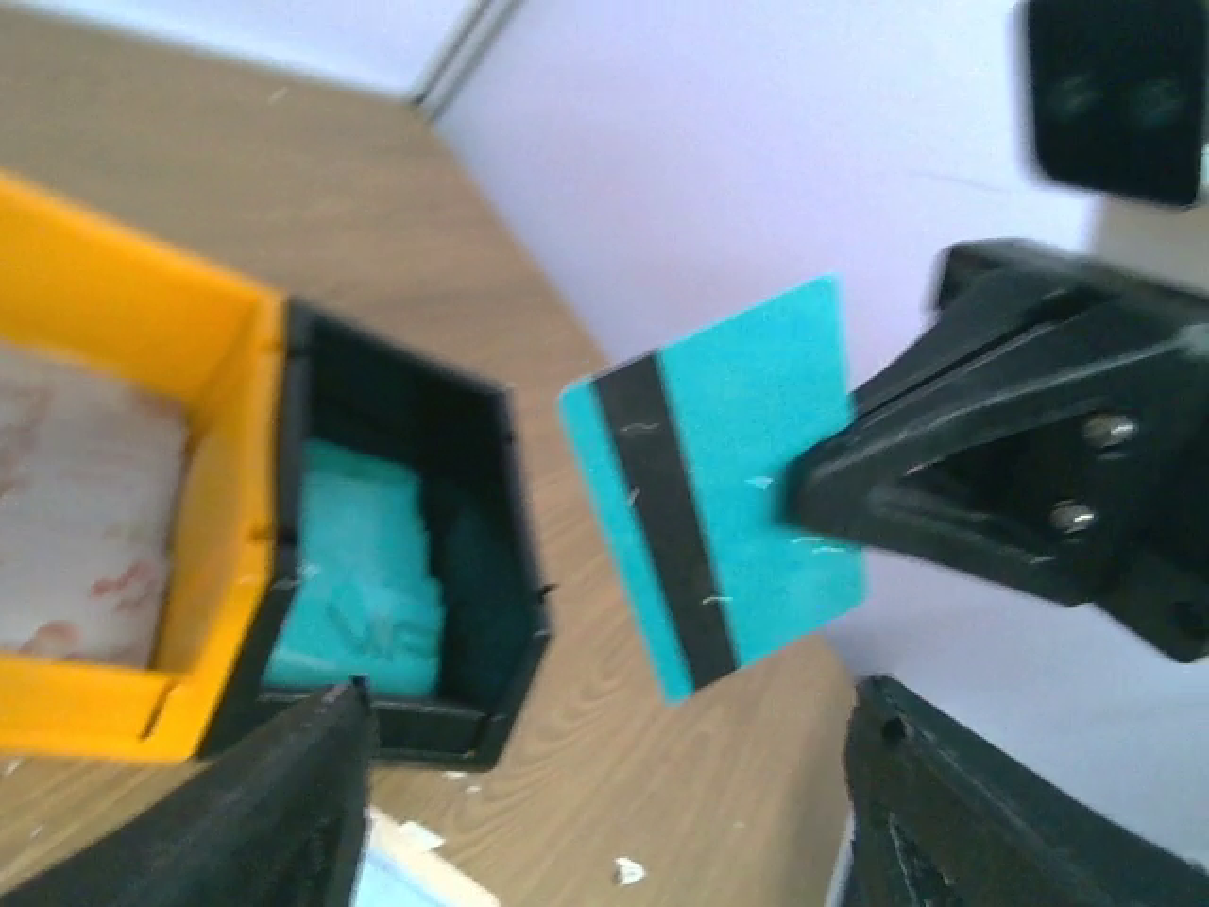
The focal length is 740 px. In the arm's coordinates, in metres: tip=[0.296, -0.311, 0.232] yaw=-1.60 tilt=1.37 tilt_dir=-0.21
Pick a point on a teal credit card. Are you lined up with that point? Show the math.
Teal credit card: at (728, 511)
Spot straight below the gripper: below the image
Error right in the image ≈ 0.029 m
Error up in the image ≈ 0.055 m
Image right, in the arm's axes = (cos(yaw), sin(yaw)) = (cos(-1.60), sin(-1.60)) = (-0.029, -1.000)
Image up, in the arm's axes = (-sin(yaw), cos(yaw)) = (1.000, -0.029)
Move = error right * image right + error up * image up = 0.029 * (-0.029, -1.000) + 0.055 * (1.000, -0.029) = (0.054, -0.031) m
New position = tip + move = (0.296, -0.311) + (0.054, -0.031) = (0.350, -0.342) m
Distance to move = sqrt(0.054^2 + (-0.031)^2) = 0.062 m
Lined up (within 0.02 m)? 0.062 >= 0.02, so no
